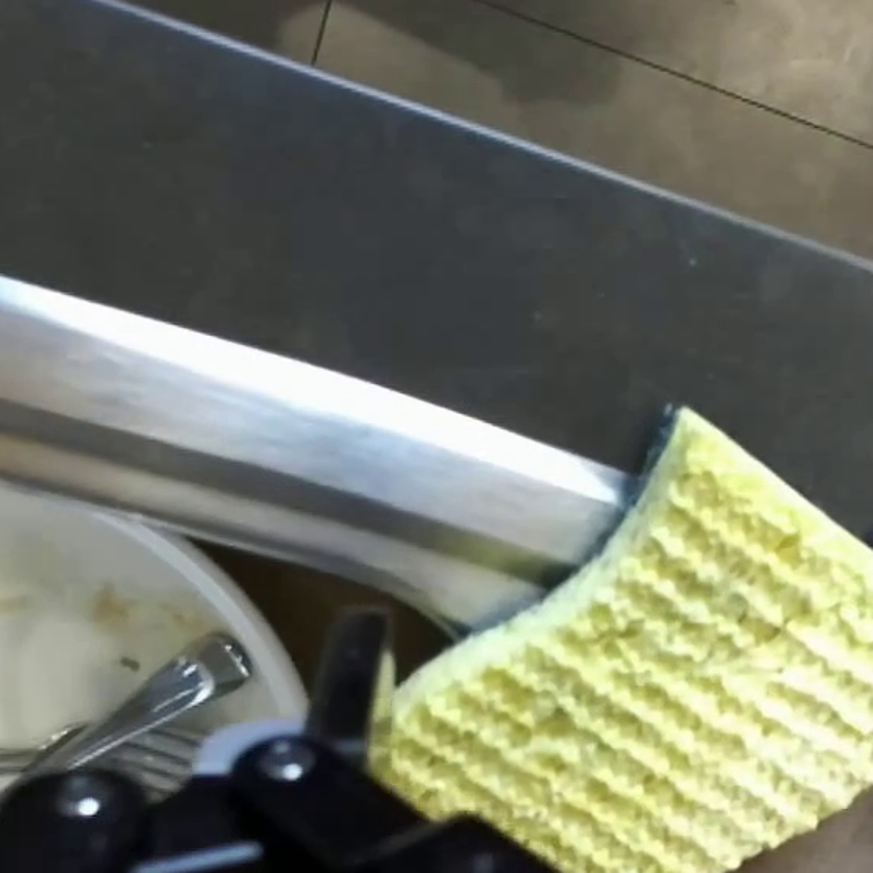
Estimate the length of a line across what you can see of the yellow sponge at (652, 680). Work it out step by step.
Real span ≈ 6.5 cm
Edge pixels: (560, 586), (803, 833)
Apparent span = √((803 − 560)² + (833 − 586)²) = 346 px
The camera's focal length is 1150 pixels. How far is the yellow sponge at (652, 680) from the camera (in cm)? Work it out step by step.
Distance = focal length × real span ÷ apparent span = 1150 × 6.5 ÷ 346 = 21.6 cm
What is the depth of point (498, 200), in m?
0.198
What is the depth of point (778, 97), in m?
1.037
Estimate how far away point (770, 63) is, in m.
1.027
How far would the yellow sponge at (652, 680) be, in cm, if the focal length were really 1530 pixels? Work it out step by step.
Distance = focal length × real span ÷ apparent span = 1530 × 6.5 ÷ 346 = 28.7 cm
